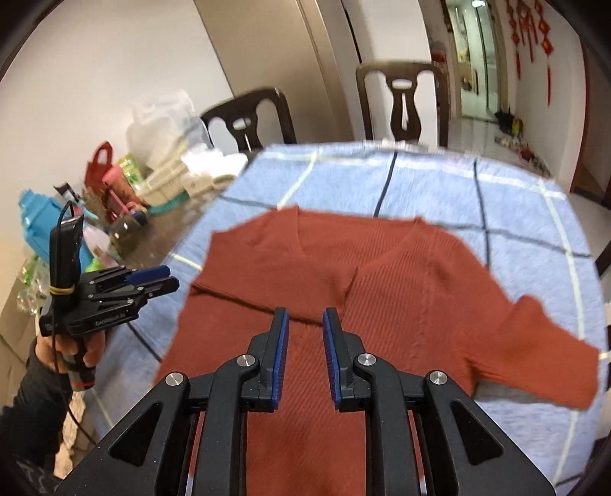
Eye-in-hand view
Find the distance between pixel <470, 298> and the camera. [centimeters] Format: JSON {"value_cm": 19.5}
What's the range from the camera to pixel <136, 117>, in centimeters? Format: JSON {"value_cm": 58.3}
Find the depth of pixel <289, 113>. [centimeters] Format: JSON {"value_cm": 71.4}
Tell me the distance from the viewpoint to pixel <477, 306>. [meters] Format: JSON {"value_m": 0.185}
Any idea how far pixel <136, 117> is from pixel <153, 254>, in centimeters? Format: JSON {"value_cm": 58.2}
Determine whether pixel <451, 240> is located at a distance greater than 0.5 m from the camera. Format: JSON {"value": false}
